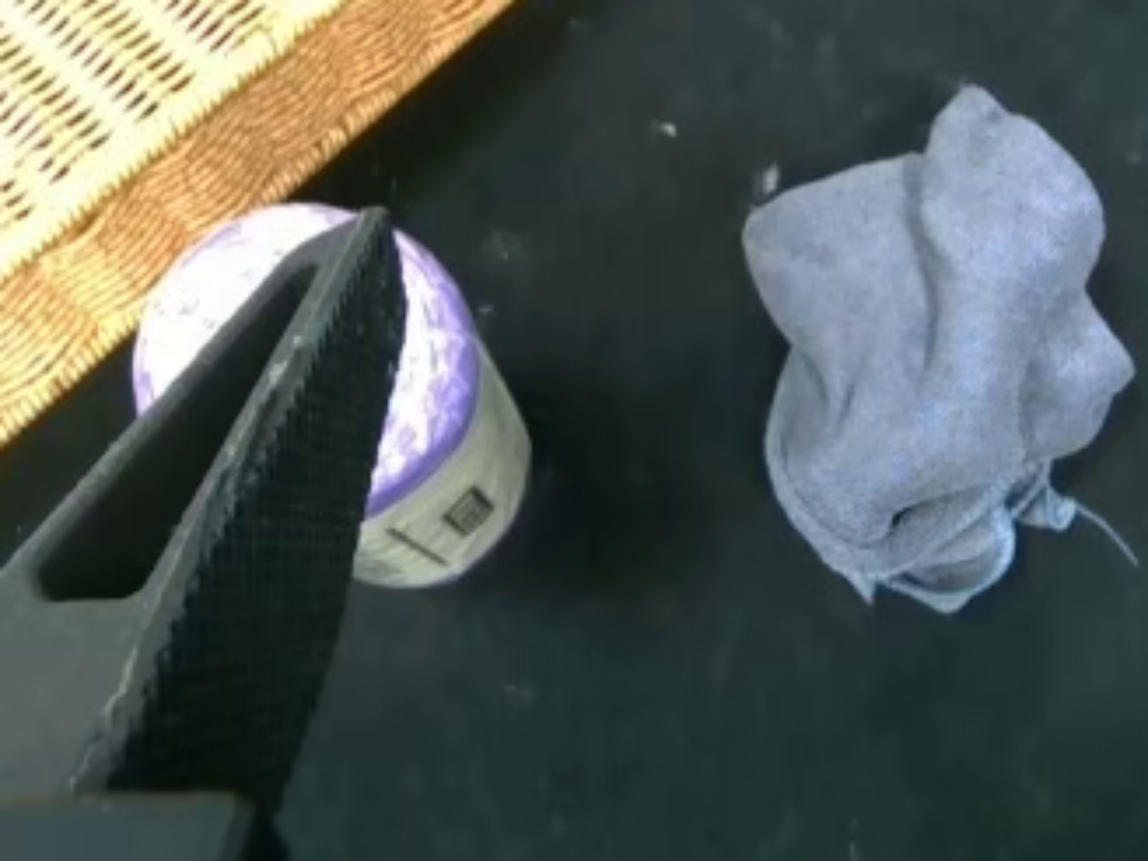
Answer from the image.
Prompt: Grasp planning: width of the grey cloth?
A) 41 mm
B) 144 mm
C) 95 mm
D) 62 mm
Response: C)

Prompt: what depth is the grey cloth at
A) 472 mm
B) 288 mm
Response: B)

